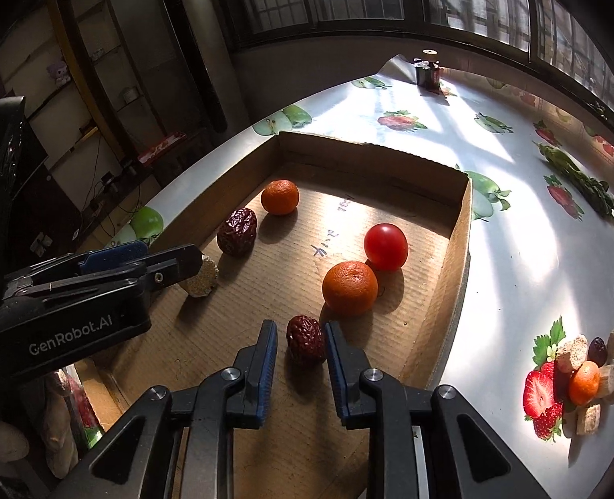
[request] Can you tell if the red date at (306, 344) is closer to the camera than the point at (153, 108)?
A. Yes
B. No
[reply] A
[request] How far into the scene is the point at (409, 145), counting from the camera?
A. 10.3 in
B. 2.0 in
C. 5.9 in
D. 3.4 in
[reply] A
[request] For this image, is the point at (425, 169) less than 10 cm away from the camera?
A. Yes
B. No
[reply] B
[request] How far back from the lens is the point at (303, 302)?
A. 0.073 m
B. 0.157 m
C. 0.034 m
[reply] B
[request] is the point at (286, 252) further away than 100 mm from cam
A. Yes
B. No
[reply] A
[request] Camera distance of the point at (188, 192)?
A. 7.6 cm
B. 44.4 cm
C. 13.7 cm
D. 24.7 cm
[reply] D
